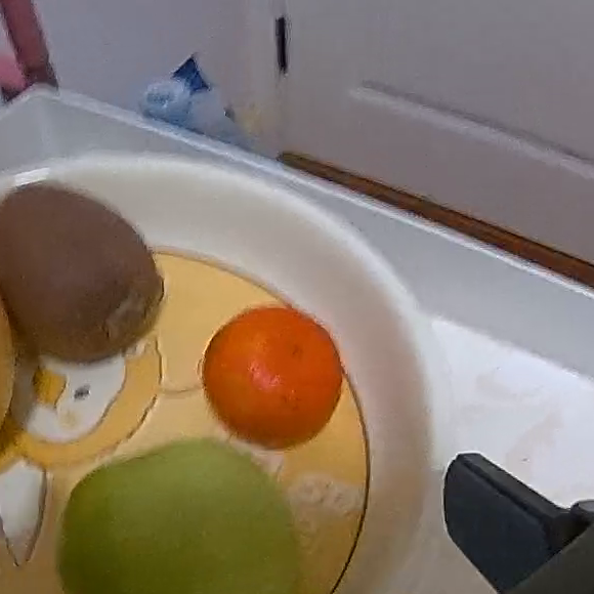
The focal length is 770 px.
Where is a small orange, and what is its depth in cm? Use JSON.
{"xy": [272, 376], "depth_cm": 20.0}
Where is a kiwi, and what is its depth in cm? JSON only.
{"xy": [79, 284], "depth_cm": 22.2}
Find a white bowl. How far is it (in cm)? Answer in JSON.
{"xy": [221, 214], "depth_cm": 25.5}
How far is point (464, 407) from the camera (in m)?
0.225
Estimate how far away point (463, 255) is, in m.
0.224
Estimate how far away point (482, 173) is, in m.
1.258
